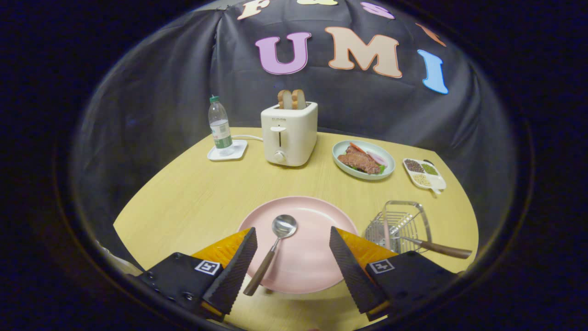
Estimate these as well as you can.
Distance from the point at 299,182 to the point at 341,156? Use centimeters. Around 16.4 centimetres.
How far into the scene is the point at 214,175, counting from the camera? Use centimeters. I'd estimate 39.7 centimetres.
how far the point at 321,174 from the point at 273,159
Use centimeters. Close to 14.1 centimetres.
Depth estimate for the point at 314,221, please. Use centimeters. Roughly 26.9 centimetres.
